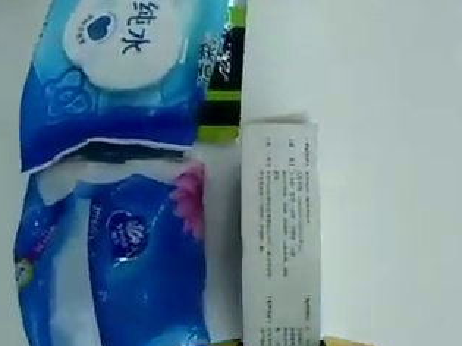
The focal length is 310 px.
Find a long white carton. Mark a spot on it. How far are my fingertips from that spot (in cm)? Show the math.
Where the fingertips would meet: at (304, 332), depth ≈ 12.8 cm
Long white carton: at (280, 255), depth ≈ 10.8 cm
Ahead = object depth − fingertip depth = 10.8 − 12.8 = -2.0 cm
Right of the fingertips ≈ -1.1 cm
Down from the fingertips ≈ -3.8 cm
Straight-line distance = √(ahead² + right² + down²) = √((-2.0)² + (-1.1)² + (-3.8)²) = 4.4 cm
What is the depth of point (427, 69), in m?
0.191
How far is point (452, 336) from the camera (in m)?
0.180
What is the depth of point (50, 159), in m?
0.117
